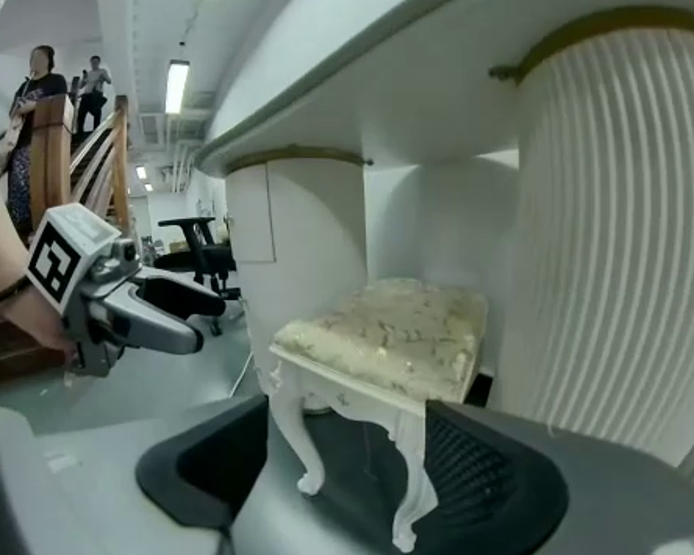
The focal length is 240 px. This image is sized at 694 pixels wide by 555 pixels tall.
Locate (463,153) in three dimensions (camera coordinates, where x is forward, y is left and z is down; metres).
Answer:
(0.555, -0.308, -0.330)

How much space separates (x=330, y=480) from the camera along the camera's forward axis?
0.455 meters

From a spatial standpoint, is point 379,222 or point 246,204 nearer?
point 246,204

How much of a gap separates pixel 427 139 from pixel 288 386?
546 millimetres

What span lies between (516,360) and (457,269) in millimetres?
509

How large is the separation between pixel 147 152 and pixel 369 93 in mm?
5692

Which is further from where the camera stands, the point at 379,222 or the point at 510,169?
the point at 379,222

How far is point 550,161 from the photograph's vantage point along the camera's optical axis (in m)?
0.161

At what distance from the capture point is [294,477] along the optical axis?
0.457 m

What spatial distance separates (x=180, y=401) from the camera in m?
0.695

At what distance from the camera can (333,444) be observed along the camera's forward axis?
0.559 meters

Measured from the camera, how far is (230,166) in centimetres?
53.1

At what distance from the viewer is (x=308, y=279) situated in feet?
1.828

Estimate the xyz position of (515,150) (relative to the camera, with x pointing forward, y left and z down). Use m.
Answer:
(0.497, -0.432, -0.331)

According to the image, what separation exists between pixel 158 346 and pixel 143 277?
4.11 inches

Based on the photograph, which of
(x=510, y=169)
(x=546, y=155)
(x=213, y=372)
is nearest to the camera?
(x=546, y=155)

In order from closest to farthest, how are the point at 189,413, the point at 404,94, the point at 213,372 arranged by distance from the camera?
the point at 189,413, the point at 404,94, the point at 213,372

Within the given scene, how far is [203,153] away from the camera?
1.539ft

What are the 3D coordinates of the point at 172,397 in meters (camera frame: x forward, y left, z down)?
(0.705, 0.656, 0.447)

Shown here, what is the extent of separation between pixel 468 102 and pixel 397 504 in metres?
0.757

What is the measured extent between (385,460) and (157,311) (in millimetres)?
608

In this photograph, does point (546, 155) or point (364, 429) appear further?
point (364, 429)

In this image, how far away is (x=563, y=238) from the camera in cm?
15.7
